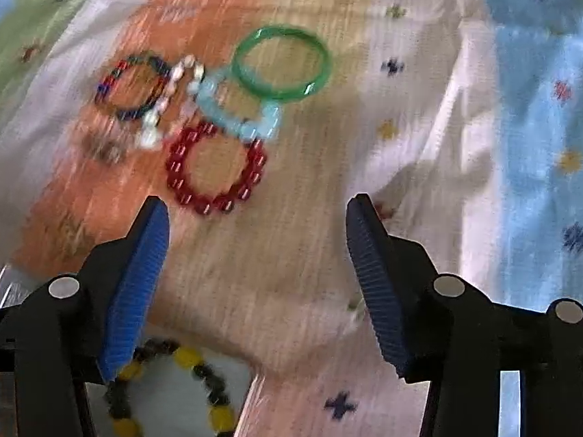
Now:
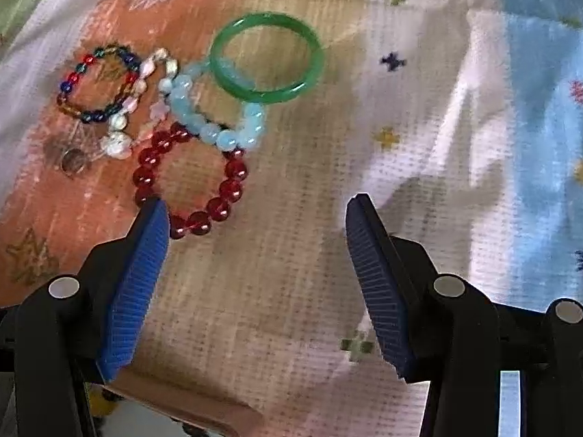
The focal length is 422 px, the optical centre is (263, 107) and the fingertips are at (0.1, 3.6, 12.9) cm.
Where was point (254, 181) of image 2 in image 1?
[272, 167]
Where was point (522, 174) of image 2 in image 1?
[509, 161]
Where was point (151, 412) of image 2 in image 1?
[177, 370]
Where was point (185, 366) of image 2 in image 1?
[208, 328]
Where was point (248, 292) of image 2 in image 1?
[267, 259]
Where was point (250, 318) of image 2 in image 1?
[268, 282]
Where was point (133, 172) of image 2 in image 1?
[165, 161]
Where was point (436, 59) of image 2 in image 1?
[431, 64]
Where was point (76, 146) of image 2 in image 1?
[113, 139]
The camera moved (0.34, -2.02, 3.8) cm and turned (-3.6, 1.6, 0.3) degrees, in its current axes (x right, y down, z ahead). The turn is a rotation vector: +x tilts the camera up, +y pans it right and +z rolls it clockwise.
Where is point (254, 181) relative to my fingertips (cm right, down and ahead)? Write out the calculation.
Match in image 1: (272, 167)
Lens distortion: small
Corrected for the turn = (272, 167) rotated by (3.6, -1.6, -0.3) degrees = (260, 140)
Disparity in y = 140 - 181 = -41 px
Pixels from centre = 140 - 107 = 33 px
Depth = (focal length · move down - pixels from centre · move ahead) / disparity = (422 · (-2.02) - 33 · 3.8) / (-41) = (-852.44 - 125.4) / (-41) = -977.84 / (-41) = 23.8 cm
Right of the camera = (x - centre x) · depth / focal length = (254 - 263) · 23.8 / 422 = -0.5 cm
Down from the camera = (y - centre y) · depth / focal length = (181 - 107) · 23.8 / 422 = 4.2 cm
Offset = (right, down, depth) - fingertips = (-0.5, 4.2, 23.8) - (0.1, 3.6, 12.9) = (-0.6, 0.6, 10.9) cm
Between the fingers? no
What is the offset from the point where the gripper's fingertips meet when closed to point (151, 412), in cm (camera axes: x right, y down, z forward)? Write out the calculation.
Match in image 1: (177, 370)
Lens distortion: too large to triangulate
Depth ≈ 16.6 cm
Right of the camera ≈ -5.7 cm
Down from the camera ≈ 15.4 cm
Offset = (right, down, depth) - fingertips = (-5.7, 15.4, 16.6) - (0.1, 3.6, 12.9) = (-5.8, 11.8, 3.7) cm
Between the fingers? no
